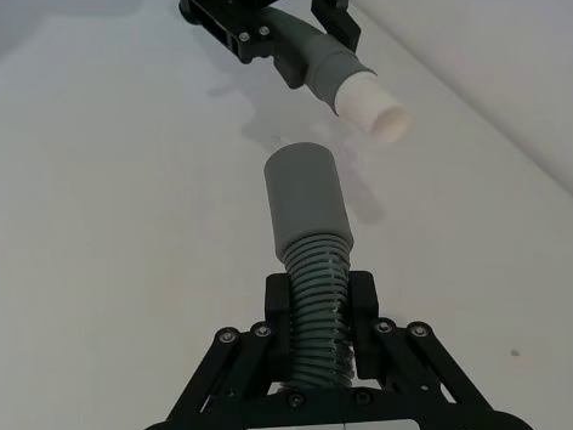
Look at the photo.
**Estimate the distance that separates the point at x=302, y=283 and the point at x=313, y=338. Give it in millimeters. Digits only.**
19

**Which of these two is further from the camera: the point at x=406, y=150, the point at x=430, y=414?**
point at x=406, y=150

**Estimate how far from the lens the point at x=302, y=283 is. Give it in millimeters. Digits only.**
159

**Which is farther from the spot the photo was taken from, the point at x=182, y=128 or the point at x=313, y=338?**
point at x=182, y=128

